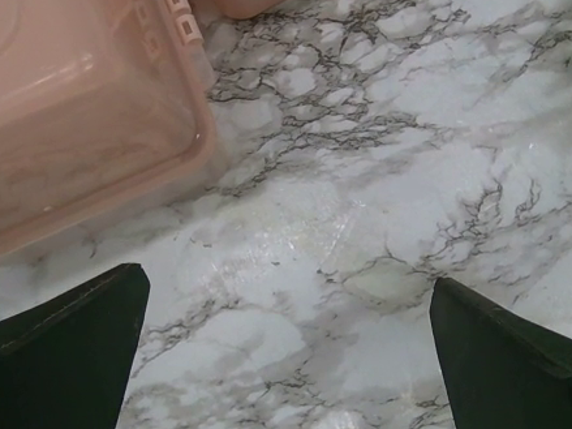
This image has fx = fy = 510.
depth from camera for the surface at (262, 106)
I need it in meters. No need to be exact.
Approximately 0.40 m.
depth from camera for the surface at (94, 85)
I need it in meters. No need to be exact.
Approximately 0.20 m.
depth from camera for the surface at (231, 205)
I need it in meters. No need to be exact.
Approximately 0.39 m.
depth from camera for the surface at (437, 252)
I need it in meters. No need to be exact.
Approximately 0.37 m.
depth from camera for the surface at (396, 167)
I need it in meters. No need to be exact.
Approximately 0.38 m.
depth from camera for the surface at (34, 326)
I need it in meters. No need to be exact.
Approximately 0.10 m.
